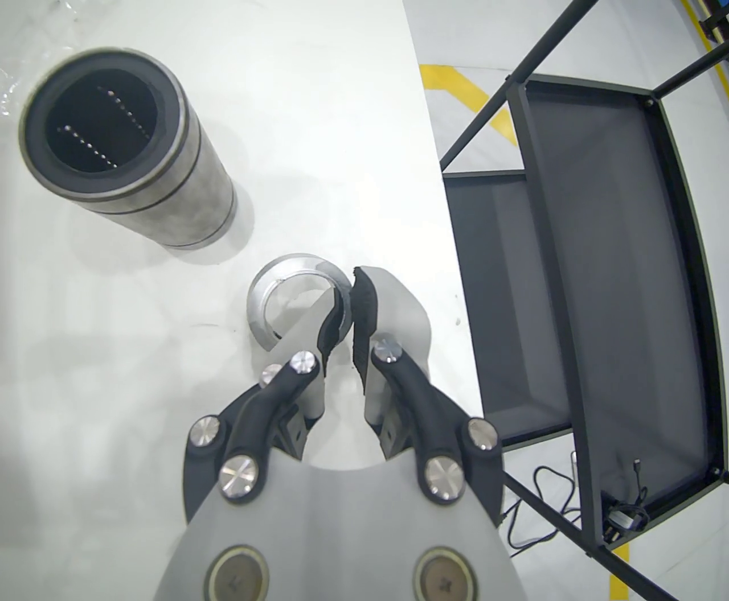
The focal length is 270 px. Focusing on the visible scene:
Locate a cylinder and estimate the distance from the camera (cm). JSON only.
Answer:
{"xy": [128, 149], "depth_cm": 9.8}

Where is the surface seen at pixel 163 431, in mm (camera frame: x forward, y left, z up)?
(135, 96, -70)

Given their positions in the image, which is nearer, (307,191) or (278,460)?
(278,460)

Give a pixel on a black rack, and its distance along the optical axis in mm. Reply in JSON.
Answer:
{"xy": [598, 274], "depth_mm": 414}

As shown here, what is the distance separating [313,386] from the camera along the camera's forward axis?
84 millimetres

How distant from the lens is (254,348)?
14.3 centimetres

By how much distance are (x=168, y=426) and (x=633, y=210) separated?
28.35 inches

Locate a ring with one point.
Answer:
(286, 285)

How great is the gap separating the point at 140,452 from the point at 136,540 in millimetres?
50

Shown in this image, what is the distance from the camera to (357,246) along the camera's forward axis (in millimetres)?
154

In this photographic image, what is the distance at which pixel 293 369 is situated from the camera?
0.086 meters

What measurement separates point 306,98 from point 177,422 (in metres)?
0.191

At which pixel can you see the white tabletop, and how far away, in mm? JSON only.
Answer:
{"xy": [320, 114], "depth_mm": 154}

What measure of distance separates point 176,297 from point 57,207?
0.078 metres

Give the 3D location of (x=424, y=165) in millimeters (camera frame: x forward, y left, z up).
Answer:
(163, -45, 79)

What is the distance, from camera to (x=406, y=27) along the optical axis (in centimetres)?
16.7

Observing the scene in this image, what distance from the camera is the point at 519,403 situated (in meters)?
0.732

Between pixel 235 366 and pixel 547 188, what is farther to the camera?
pixel 547 188

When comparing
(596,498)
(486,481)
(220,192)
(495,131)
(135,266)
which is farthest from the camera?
(495,131)

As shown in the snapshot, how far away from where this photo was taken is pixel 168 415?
0.135 meters

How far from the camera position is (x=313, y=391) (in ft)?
0.280
